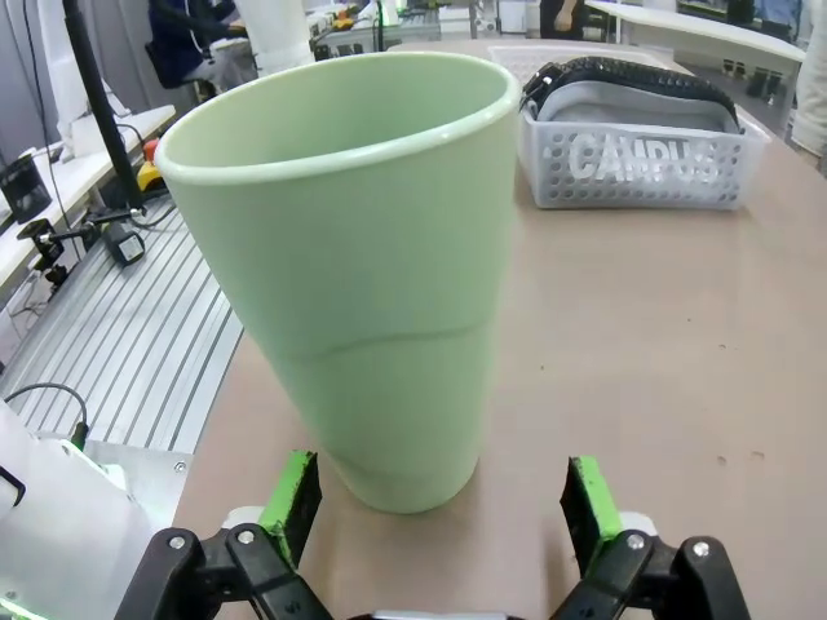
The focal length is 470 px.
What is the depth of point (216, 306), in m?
0.533
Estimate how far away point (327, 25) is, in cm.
198.7
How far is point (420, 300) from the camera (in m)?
0.098
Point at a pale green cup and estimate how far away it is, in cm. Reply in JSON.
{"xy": [349, 258], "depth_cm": 8.5}
